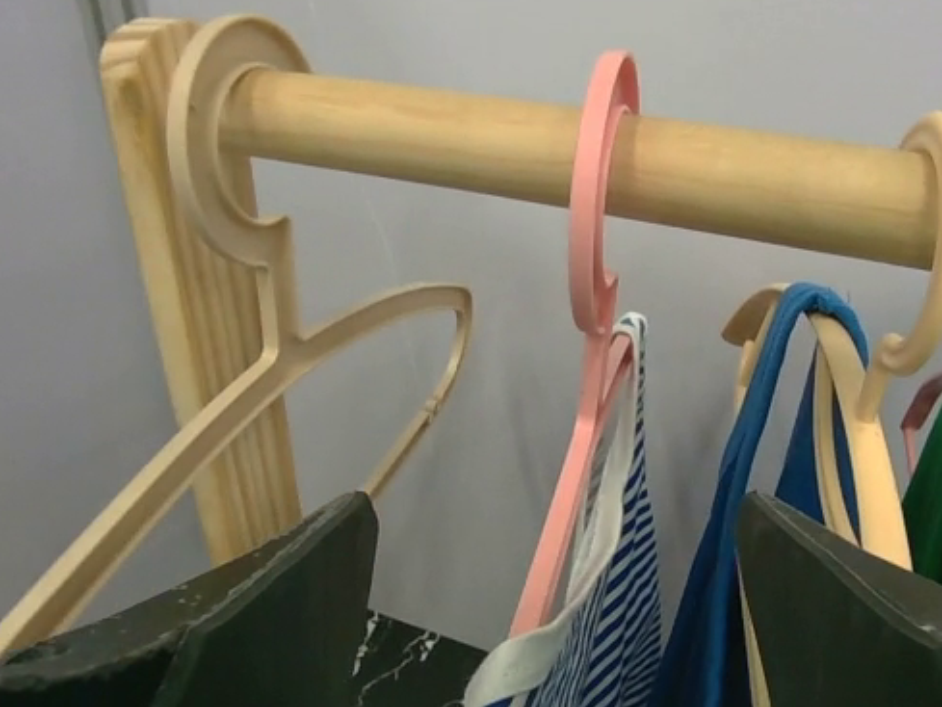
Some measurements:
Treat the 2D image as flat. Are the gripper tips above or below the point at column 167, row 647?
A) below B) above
B

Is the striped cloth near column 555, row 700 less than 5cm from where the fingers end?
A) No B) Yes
A

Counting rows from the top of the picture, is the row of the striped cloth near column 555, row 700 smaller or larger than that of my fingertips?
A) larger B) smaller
A

